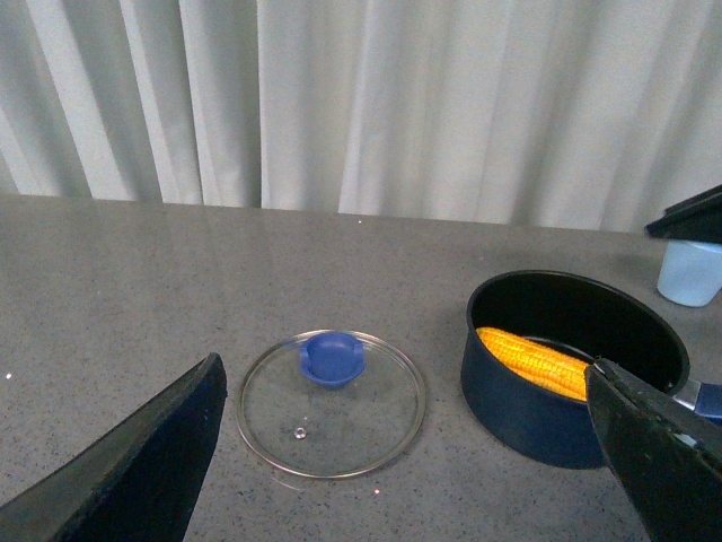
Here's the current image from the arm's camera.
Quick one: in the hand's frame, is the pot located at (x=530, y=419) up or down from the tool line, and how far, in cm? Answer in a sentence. Shift 18.7 cm down.
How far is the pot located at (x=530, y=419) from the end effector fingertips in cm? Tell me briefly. Close to 27.2 cm.
